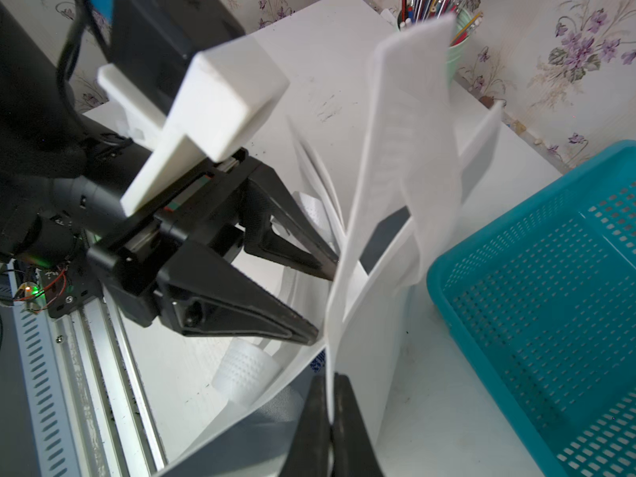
farther from camera: pixel (486,344) than pixel (153,27)?
=> Yep
What depth would a depth sensor at the camera report for pixel (15,358)? Report lengths in mm. Roughly is fine.
=> I'd say 390 mm.
How far is pixel (590,443) from me, looking through this camera? Report lengths in mm. Roughly is fine.
=> Depth: 293 mm.
